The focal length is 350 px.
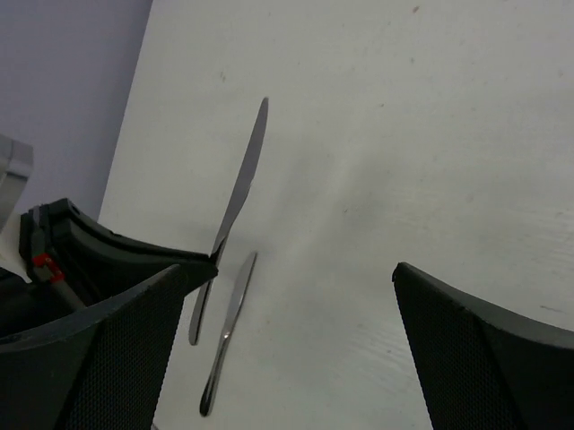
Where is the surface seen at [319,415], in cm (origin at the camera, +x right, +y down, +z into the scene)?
(2.1, 16.2, 29.2)

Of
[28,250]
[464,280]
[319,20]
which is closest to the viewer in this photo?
[28,250]

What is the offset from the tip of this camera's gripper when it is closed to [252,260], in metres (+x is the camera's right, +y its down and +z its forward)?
(-0.043, 0.024, 0.224)

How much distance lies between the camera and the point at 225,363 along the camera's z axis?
0.37m

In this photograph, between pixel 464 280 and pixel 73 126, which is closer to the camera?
pixel 464 280

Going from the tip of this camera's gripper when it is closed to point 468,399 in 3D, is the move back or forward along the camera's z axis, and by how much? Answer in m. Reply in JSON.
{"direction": "back", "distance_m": 0.062}

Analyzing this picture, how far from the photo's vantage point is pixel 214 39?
1.642 ft

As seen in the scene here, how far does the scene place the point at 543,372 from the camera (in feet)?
0.20

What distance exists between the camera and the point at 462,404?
0.299 ft

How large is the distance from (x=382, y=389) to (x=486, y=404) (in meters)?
0.20

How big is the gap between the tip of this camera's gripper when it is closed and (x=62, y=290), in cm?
14.6

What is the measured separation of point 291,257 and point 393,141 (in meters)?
0.14

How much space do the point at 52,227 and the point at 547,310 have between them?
0.987ft

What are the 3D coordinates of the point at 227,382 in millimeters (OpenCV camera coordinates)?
(-70, 170, 369)

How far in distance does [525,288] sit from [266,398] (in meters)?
0.24

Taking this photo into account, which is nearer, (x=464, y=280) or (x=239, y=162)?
(x=464, y=280)

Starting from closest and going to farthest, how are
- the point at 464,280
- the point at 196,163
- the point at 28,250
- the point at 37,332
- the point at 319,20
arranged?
the point at 37,332
the point at 28,250
the point at 464,280
the point at 319,20
the point at 196,163

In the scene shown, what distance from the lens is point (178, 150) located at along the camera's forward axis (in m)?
0.51

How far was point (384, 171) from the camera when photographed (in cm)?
29.1

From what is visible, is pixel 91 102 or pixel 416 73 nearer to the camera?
pixel 416 73

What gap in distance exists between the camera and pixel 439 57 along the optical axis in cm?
27.6

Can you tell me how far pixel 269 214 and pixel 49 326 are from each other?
0.29 metres

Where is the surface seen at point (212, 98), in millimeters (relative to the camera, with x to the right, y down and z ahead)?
(-111, -165, 478)

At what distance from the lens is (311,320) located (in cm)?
31.3

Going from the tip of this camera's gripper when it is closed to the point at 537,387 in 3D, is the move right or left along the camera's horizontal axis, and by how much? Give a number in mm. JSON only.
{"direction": "right", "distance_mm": 45}

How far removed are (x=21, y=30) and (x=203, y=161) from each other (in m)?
0.42

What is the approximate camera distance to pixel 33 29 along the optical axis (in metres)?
0.58
